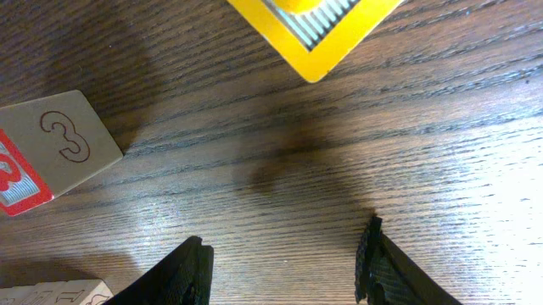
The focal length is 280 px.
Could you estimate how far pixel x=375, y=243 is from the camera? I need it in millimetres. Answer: 83 mm
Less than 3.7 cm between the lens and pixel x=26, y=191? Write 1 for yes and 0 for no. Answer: 0
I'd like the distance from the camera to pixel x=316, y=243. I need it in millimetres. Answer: 103 mm
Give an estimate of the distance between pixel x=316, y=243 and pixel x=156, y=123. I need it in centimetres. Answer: 7.4 cm
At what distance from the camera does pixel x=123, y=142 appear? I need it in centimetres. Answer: 10.7 cm
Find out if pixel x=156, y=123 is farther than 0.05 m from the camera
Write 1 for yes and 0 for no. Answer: 1
